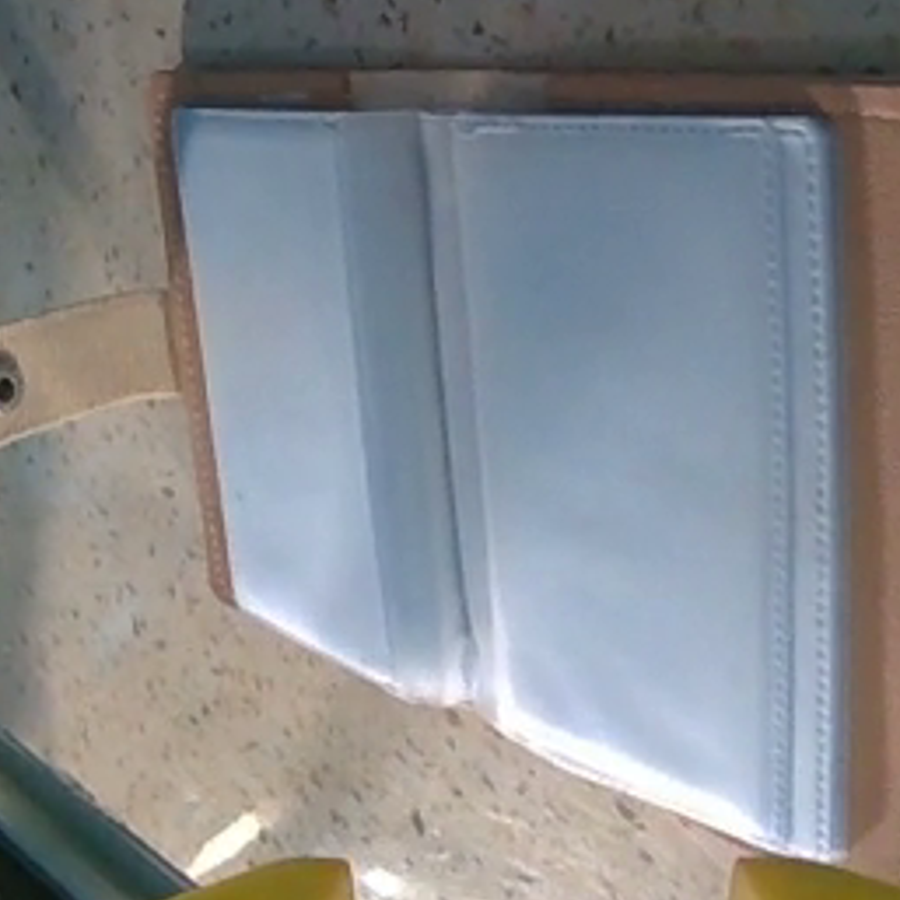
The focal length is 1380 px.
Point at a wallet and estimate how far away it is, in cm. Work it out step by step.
Position in the image: (565, 369)
Edges: (551, 757), (560, 77)
Size in the image = √((560 - 551)² + (757 - 77)²) = 680 px
True size ≈ 9.9 cm
Distance = focal length · true size / size in the image = 1380 · 9.9 / 680 = 20.1 cm
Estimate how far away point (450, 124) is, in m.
0.188
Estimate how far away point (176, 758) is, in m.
0.330
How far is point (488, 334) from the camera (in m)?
0.193
